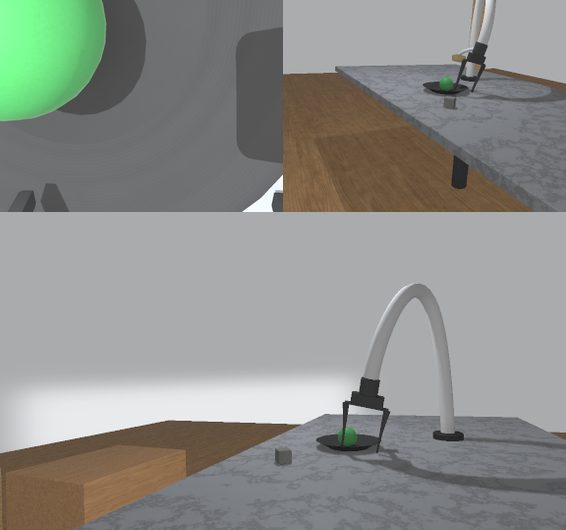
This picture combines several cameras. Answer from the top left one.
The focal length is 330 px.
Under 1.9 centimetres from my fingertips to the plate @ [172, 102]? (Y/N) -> N
